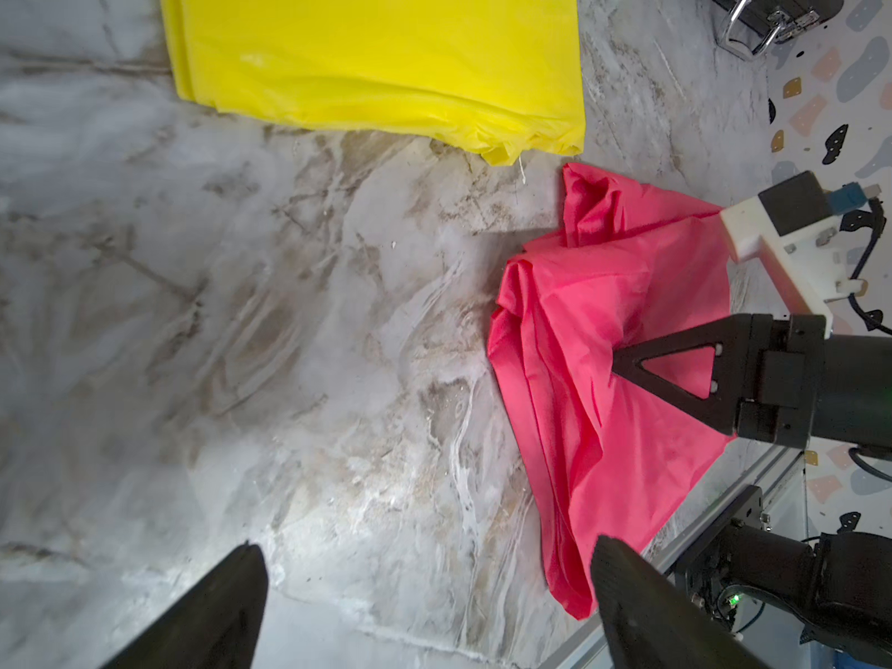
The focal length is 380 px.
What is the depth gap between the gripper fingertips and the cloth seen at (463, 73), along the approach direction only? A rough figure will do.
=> 0.17 m
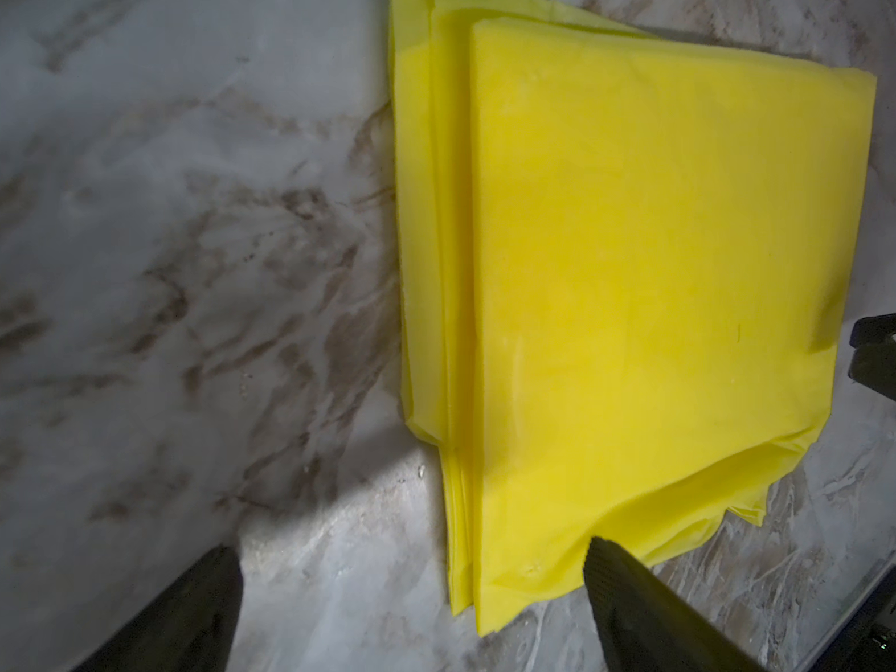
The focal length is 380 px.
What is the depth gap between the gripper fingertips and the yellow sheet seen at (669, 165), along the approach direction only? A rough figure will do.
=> 0.07 m
